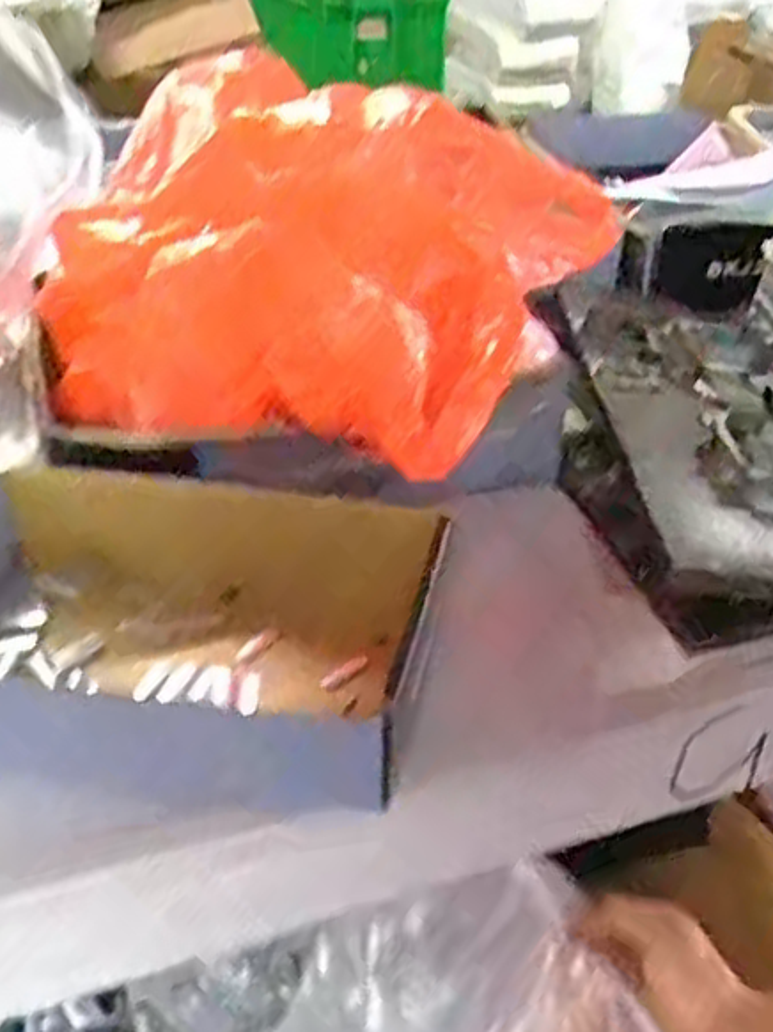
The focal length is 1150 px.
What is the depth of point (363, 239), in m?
0.504
